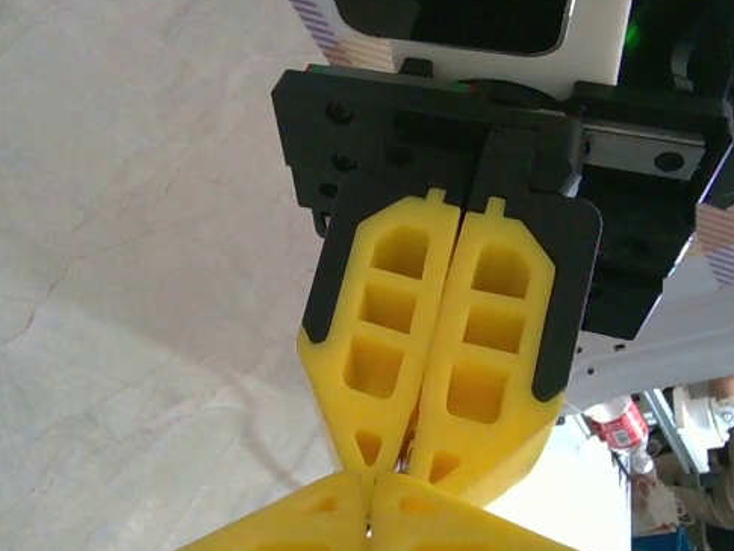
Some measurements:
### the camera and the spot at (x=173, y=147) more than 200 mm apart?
Yes

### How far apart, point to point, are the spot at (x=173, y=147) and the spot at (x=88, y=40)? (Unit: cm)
8.9 cm

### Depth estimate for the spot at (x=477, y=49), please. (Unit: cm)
10.9 cm

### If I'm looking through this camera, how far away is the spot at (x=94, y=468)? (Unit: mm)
322 mm

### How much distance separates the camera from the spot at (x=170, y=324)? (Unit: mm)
390 mm

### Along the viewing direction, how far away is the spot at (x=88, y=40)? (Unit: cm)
40.8 cm

